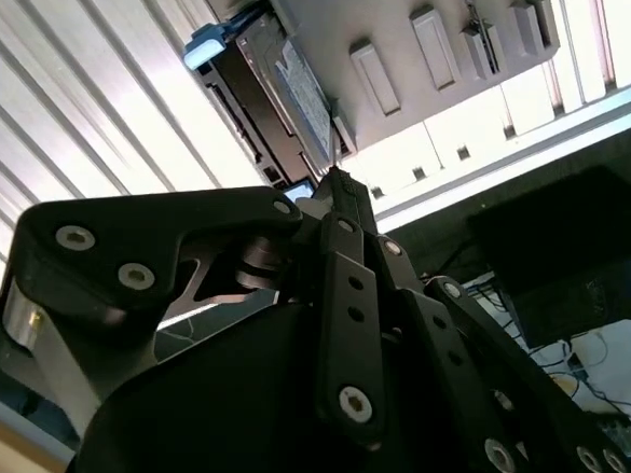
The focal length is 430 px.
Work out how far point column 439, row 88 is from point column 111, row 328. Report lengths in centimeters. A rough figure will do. approximately 30 cm
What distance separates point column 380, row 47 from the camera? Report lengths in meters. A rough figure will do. approximately 0.30 m
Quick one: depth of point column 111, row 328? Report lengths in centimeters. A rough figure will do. approximately 7 cm
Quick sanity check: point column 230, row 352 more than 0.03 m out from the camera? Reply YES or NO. YES
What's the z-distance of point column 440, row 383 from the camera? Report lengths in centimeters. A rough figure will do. approximately 8 cm
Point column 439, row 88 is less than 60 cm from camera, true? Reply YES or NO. YES
